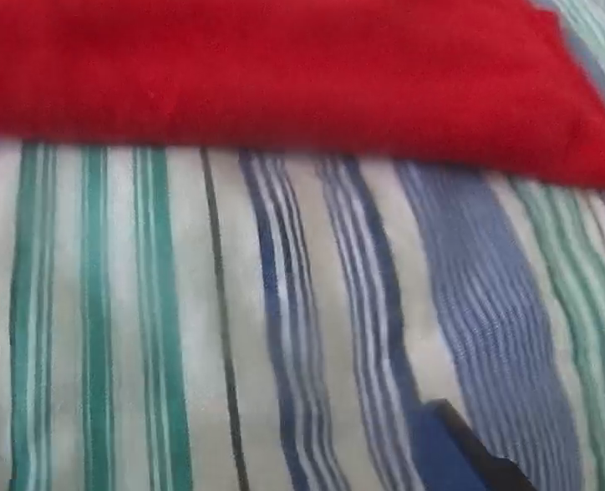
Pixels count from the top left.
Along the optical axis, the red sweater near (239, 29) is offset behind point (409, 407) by 0.04 m.
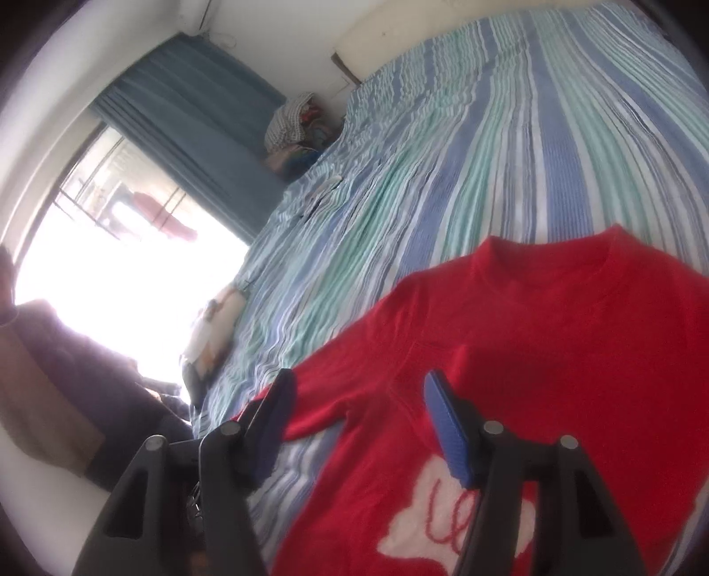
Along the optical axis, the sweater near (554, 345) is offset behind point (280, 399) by 0.07 m.
